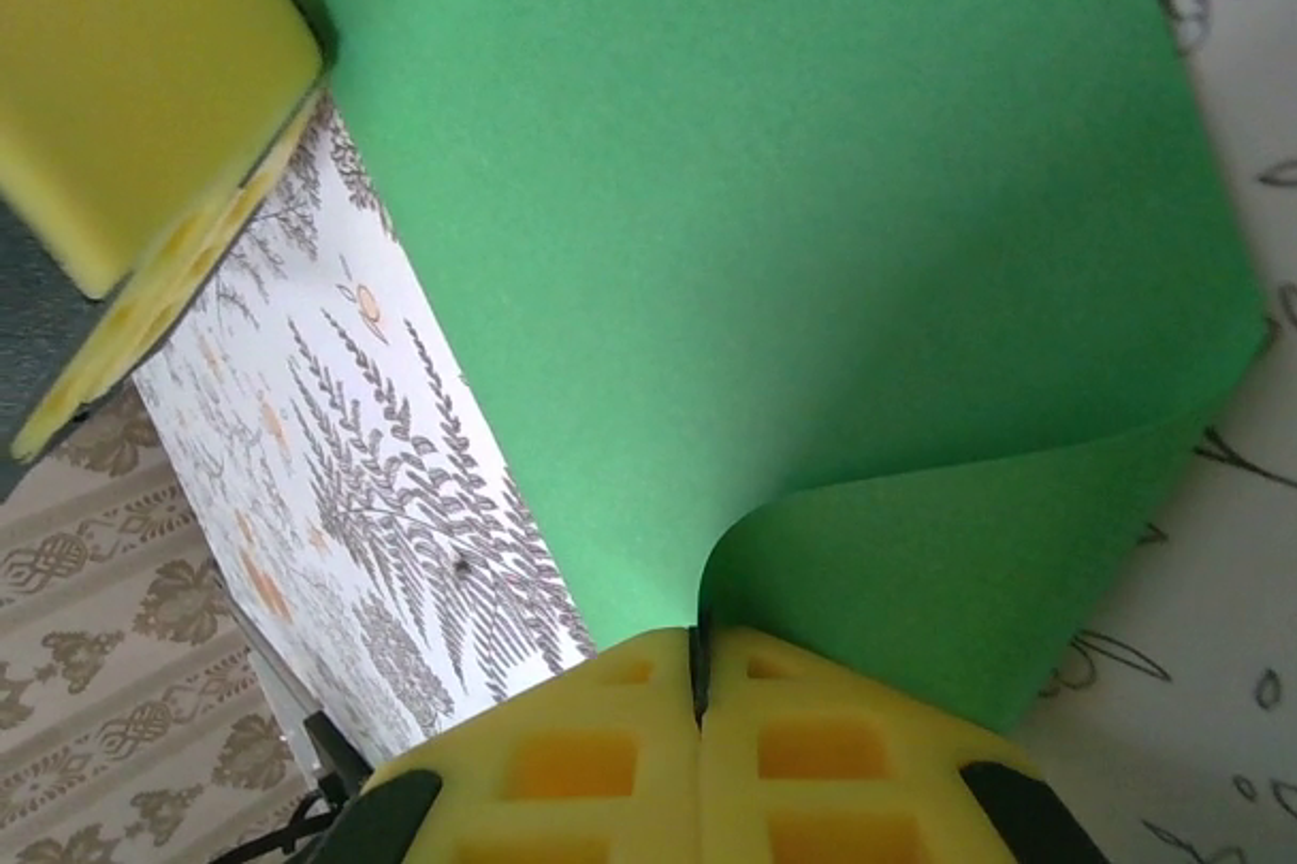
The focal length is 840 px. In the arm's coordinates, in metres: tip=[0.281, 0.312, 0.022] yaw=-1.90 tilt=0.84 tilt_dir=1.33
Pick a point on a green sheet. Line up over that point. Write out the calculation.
Green sheet: pixel (790, 161)
Spot straight below the gripper: (758, 623)
Error right in the image ≈ 0.005 m
Error up in the image ≈ 0.058 m
Image right, in the arm's axes = (cos(yaw), sin(yaw)) = (cos(-1.90), sin(-1.90)) = (-0.323, -0.946)
Image up, in the arm's axes = (-sin(yaw), cos(yaw)) = (0.946, -0.323)
Move = error right × image right + error up × image up = 0.005 × (-0.323, -0.946) + 0.058 × (0.946, -0.323) = (0.053, -0.023) m
Goal = tip + move = (0.281, 0.312) + (0.053, -0.023) = (0.334, 0.289) m
Distance to move = √(0.053² + (-0.023)²) = 0.058 m
Lined up already (within 0.02 m)? 0.058 ≥ 0.02, so no
